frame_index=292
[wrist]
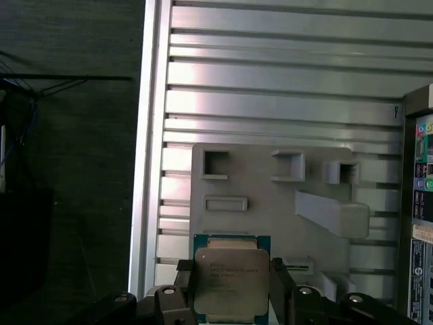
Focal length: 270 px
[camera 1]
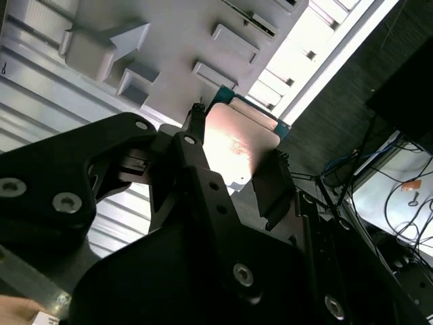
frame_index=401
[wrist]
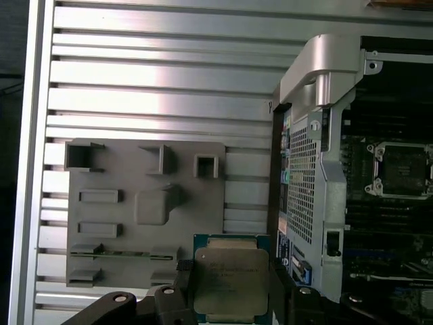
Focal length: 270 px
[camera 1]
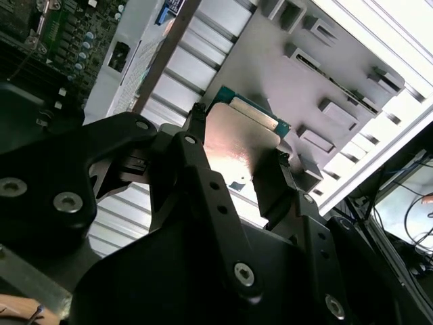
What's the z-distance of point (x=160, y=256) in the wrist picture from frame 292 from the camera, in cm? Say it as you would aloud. Thirty-seven centimetres
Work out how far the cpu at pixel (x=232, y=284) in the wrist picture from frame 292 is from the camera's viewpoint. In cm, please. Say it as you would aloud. Fifteen centimetres
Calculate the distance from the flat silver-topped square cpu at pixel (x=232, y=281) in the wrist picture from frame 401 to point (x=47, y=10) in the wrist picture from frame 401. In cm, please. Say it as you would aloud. Forty-six centimetres
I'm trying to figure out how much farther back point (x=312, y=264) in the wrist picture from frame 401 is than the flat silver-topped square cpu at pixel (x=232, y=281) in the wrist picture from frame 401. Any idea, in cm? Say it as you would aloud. Eight centimetres
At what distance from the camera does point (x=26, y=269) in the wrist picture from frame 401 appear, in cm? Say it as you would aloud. Thirty-eight centimetres
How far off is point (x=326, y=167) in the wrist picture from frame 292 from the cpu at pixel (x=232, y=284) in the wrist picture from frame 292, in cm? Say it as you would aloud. Twenty-five centimetres
